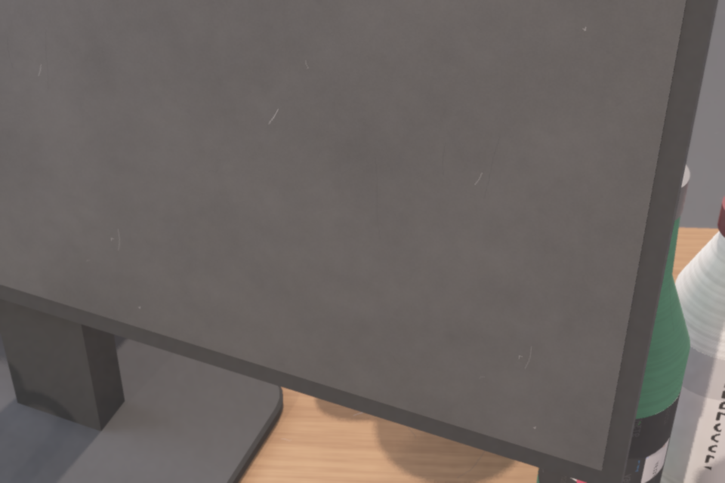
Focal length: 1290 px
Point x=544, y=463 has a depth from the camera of 56.9 cm.
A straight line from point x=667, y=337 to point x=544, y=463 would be 7.7 cm long.
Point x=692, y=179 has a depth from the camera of 217.8 cm.
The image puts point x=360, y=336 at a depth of 56.7 cm.
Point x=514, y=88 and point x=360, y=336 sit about 15.5 cm from each other.
